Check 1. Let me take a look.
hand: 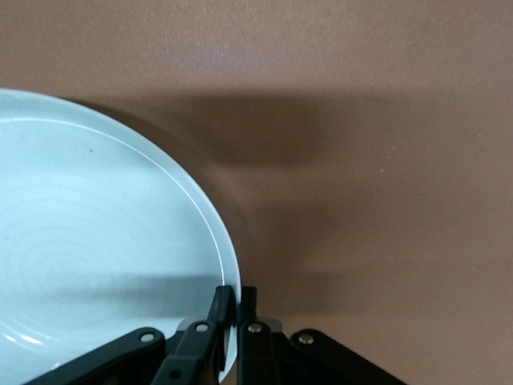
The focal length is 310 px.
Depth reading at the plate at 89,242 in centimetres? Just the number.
14.9
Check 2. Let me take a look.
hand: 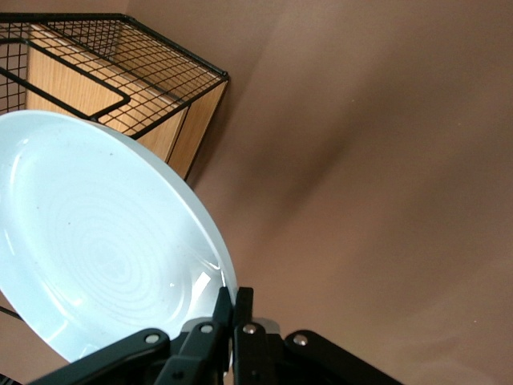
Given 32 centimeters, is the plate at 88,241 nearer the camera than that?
yes
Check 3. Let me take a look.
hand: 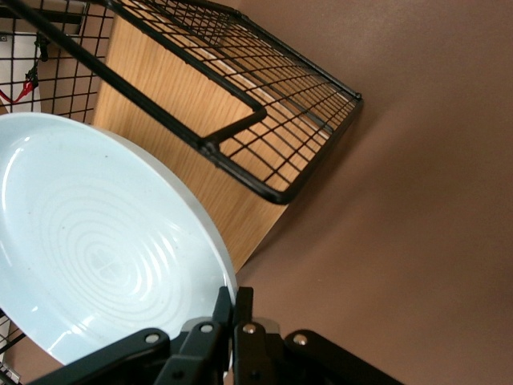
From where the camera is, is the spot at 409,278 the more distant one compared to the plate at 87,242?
yes
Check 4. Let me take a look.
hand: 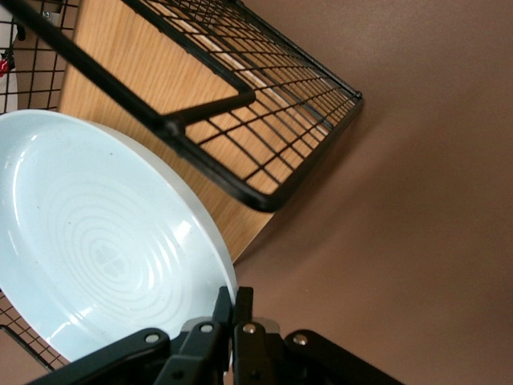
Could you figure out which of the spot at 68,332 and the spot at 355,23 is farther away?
spot at 355,23
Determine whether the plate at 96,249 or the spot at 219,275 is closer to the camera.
spot at 219,275
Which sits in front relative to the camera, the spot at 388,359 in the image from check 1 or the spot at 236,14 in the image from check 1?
spot at 236,14 in the image from check 1
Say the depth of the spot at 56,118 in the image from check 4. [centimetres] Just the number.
14.8
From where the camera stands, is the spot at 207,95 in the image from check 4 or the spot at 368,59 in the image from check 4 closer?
spot at 207,95 in the image from check 4
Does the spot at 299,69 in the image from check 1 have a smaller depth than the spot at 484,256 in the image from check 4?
yes
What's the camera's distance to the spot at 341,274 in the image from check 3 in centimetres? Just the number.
39.7
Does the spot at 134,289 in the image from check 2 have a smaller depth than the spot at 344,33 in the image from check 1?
no
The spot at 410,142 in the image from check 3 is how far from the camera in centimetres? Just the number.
30.4
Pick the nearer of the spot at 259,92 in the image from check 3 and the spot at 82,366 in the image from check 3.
spot at 82,366 in the image from check 3
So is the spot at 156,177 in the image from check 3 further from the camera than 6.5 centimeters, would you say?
yes
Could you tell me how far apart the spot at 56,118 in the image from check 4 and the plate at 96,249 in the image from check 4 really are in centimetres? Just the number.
8.3
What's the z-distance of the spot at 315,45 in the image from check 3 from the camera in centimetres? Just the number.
30.3
